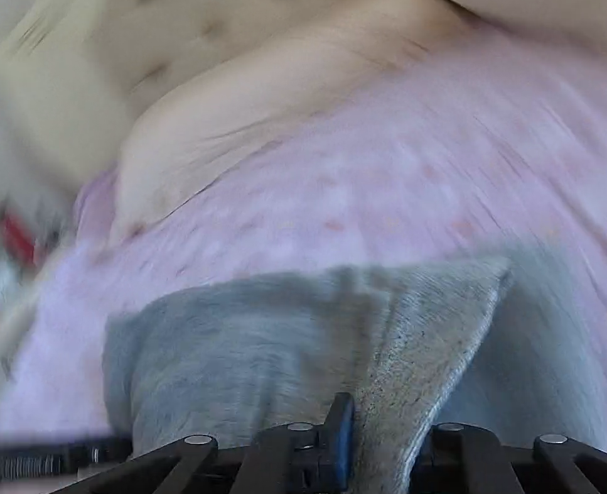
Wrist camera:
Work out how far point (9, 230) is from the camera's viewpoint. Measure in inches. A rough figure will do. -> 39in
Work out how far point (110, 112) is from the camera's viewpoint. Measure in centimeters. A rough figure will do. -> 97cm
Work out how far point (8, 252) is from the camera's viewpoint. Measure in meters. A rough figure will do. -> 1.01m
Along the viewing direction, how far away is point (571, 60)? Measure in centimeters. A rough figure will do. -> 35cm
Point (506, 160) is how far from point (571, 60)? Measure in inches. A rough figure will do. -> 7in
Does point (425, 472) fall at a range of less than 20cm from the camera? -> Yes
